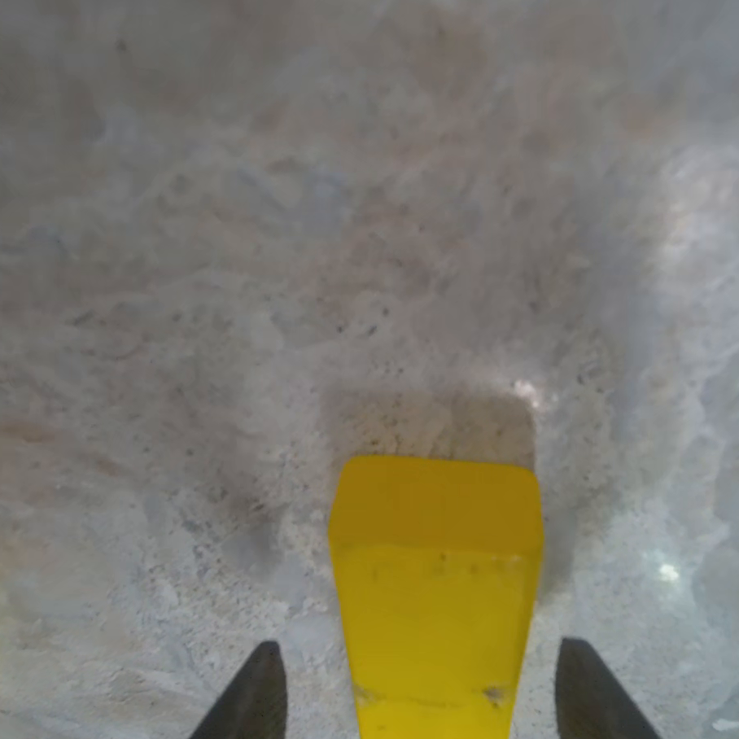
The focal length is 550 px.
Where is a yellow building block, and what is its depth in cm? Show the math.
Position in the image: (437, 526)
Opposite edges: (343, 626), (525, 641)
Apparent size = √((525 - 343)² + (641 - 626)²) = 183 px
Physical size ≈ 2.7 cm
Depth = focal length · physical size / apparent size = 550 · 2.7 / 183 = 8.1 cm
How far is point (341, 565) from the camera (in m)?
0.08
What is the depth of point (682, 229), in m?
0.06
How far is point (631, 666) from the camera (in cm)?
11.6
